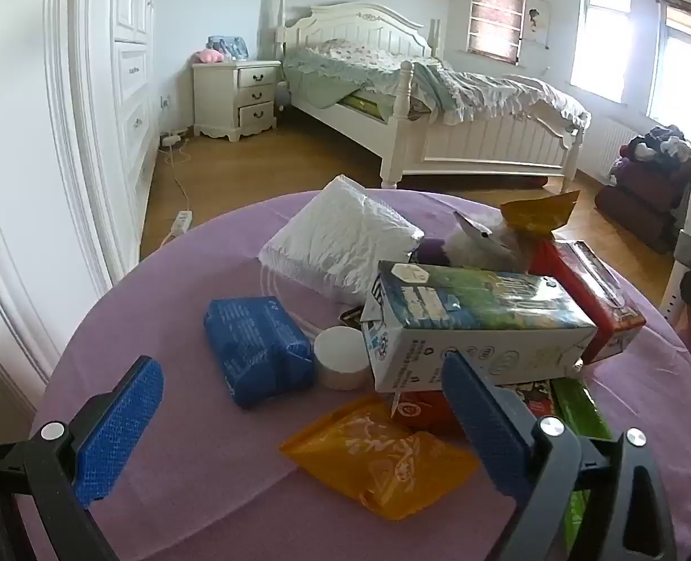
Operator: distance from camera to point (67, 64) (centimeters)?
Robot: I'd estimate 34.8 cm.
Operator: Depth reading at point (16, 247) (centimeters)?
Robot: Depth: 27.2 cm.
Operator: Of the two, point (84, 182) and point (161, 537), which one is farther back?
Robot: Point (84, 182), I'd say.
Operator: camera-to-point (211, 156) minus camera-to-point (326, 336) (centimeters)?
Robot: Roughly 186.1 cm farther from the camera.
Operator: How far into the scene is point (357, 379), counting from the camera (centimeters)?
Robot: Roughly 20.2 cm from the viewpoint.
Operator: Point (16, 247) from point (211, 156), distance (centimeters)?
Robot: approx 202.6 cm
